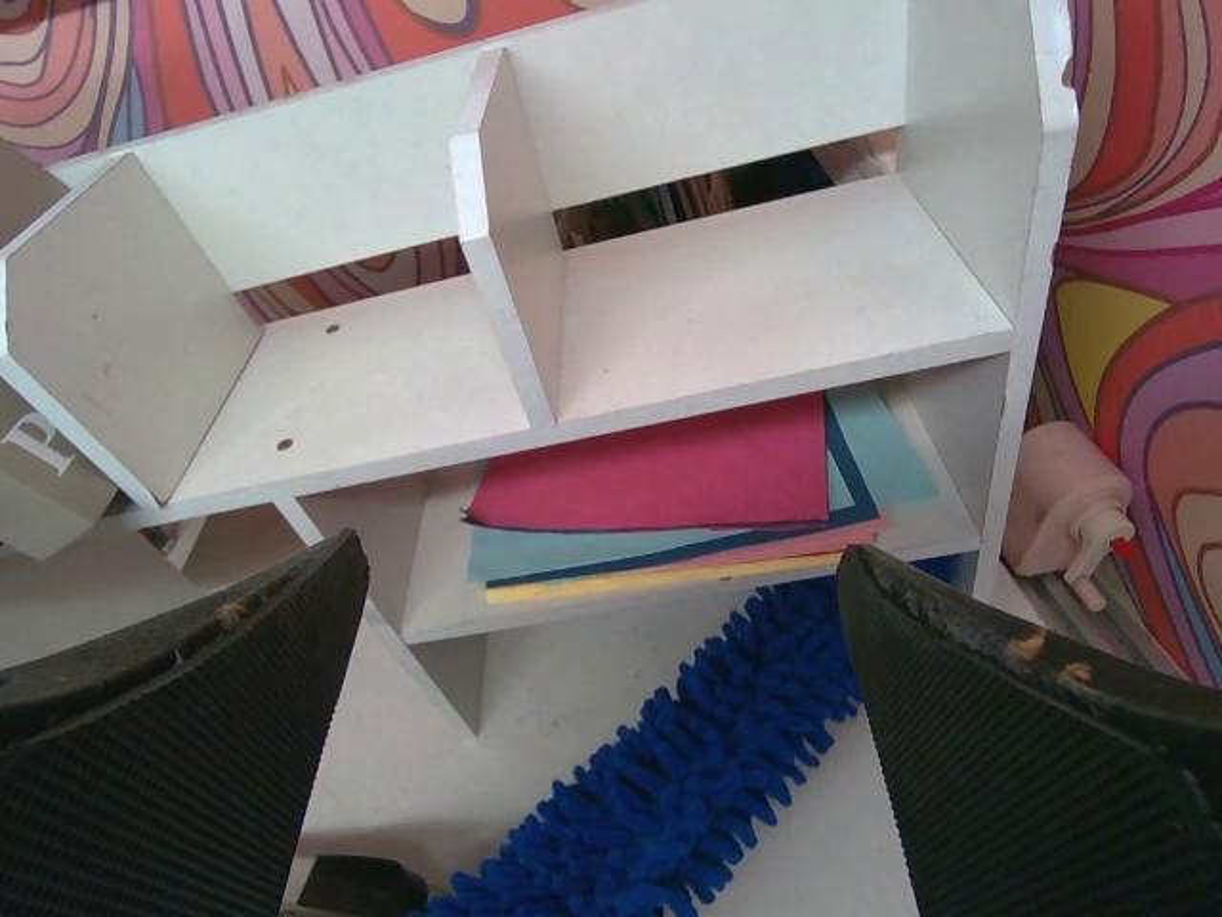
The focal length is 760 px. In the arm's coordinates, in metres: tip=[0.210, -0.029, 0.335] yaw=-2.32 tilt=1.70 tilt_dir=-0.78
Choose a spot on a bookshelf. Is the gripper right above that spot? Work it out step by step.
Bookshelf: at (354, 415)
Where the gripper would land: (678, 754)
Error right in the picture ~ -0.143 m
Error up in the picture ~ 0.180 m
Picture right, in the arm's axes = (cos(yaw), sin(yaw)) = (cos(-2.32), sin(-2.32)) = (-0.681, -0.732)
Picture up, in the arm's axes = (-sin(yaw), cos(yaw)) = (0.732, -0.681)
Move = error right * picture right + error up * picture up = -0.143 * (-0.681, -0.732) + 0.180 * (0.732, -0.681) = (0.229, -0.018) m
Goal = tip + move = (0.210, -0.029) + (0.229, -0.018) = (0.439, -0.047) m
Distance to move = sqrt(0.229**2 + (-0.018)**2) = 0.230 m
Lined up (within 0.02 m)? 0.230 >= 0.02, so no
